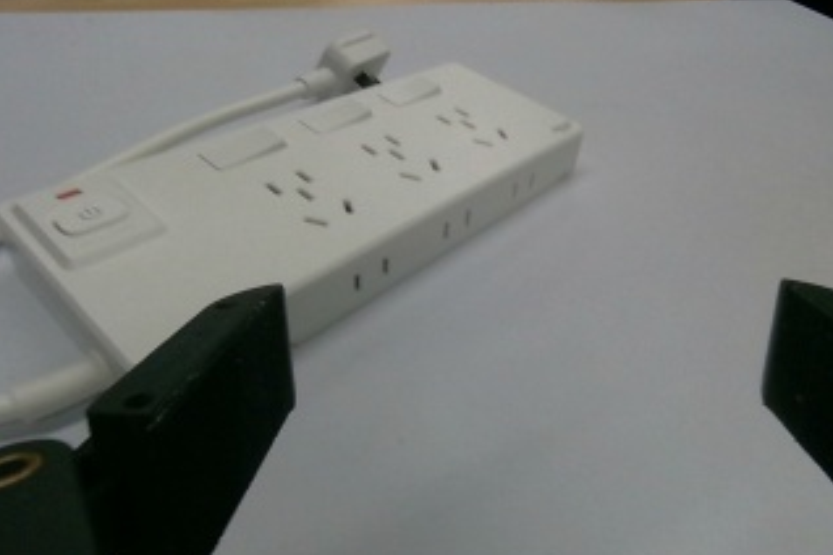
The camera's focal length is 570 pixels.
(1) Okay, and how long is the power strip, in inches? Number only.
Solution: 8.3
